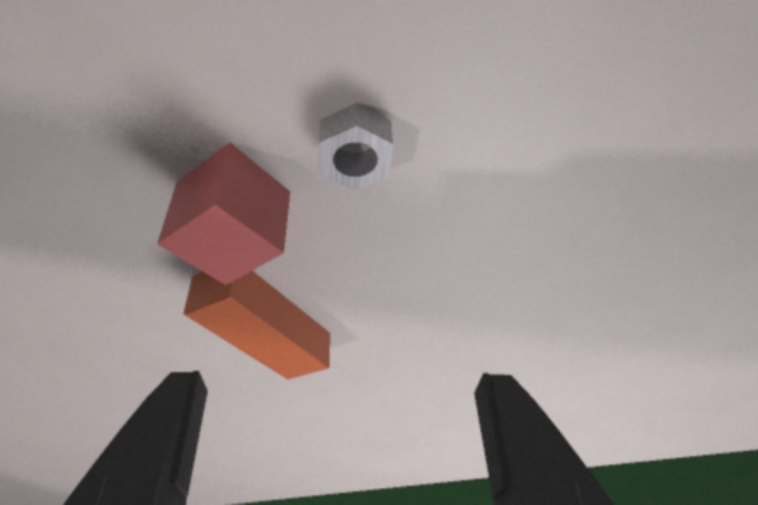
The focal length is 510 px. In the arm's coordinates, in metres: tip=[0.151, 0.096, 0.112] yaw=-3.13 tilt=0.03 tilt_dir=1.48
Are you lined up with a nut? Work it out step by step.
Nut: pixel (355, 163)
Spot straight below the gripper: (343, 127)
Gap right in the picture ≈ 0.005 m
Gap up in the picture ≈ -0.012 m
Picture right, in the arm's axes = (cos(yaw), sin(yaw)) = (cos(-3.13), sin(-3.13)) = (-1.000, -0.012)
Picture up, in the arm's axes = (-sin(yaw), cos(yaw)) = (0.012, -1.000)
Move = gap right × picture right + gap up × picture up = 0.005 × (-1.000, -0.012) + (-0.012) × (0.012, -1.000) = (-0.005, 0.012) m
New position = tip + move = (0.151, 0.096) + (-0.005, 0.012) = (0.146, 0.108) m
Length of the move = √((-0.005)² + 0.012²) = 0.013 m
Lined up (within 0.02 m)? 0.013 < 0.02, so yes
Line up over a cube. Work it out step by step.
Cube: pixel (226, 216)
Spot straight below the gripper: (343, 127)
Gap right in the picture ≈ -0.040 m
Gap up in the picture ≈ -0.013 m
Picture right, in the arm's axes = (cos(yaw), sin(yaw)) = (cos(-3.13), sin(-3.13)) = (-1.000, -0.012)
Picture up, in the arm's axes = (-sin(yaw), cos(yaw)) = (0.012, -1.000)
Move = gap right × picture right + gap up × picture up = -0.040 × (-1.000, -0.012) + (-0.013) × (0.012, -1.000) = (0.040, 0.013) m
New position = tip + move = (0.151, 0.096) + (0.040, 0.013) = (0.191, 0.109) m
Length of the move = √(0.040² + 0.013²) = 0.042 m
Lined up before moving (within 0.02 m)? 0.042 ≥ 0.02, so no
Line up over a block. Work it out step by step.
Block: pixel (260, 323)
Spot straight below the gripper: (343, 127)
Gap right in the picture ≈ -0.040 m
Gap up in the picture ≈ -0.100 m
Picture right, in the arm's axes = (cos(yaw), sin(yaw)) = (cos(-3.13), sin(-3.13)) = (-1.000, -0.012)
Picture up, in the arm's axes = (-sin(yaw), cos(yaw)) = (0.012, -1.000)
Move = gap right × picture right + gap up × picture up = -0.040 × (-1.000, -0.012) + (-0.100) × (0.012, -1.000) = (0.039, 0.100) m
New position = tip + move = (0.151, 0.096) + (0.039, 0.100) = (0.190, 0.196) m
Length of the move = √(0.039² + 0.100²) = 0.107 m
Lined up before moving (within 0.02 m)? 0.107 ≥ 0.02, so no
